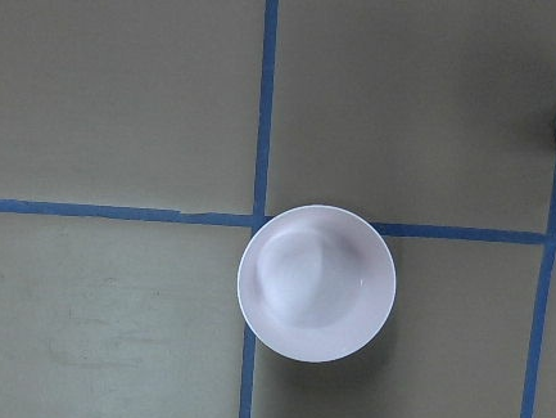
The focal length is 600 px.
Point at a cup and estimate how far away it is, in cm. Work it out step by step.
Position in the image: (315, 275)
Edge pixels: (260, 339), (372, 227)
Size in pixels = √((372 − 260)² + (339 − 227)²) = 158 px
True size ≈ 12.0 cm
Distance = focal length × true size / size in pixels = 600 × 12.0 / 158 = 45.6 cm
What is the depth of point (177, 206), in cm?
48.5
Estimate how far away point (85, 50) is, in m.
0.462
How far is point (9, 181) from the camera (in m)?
0.482
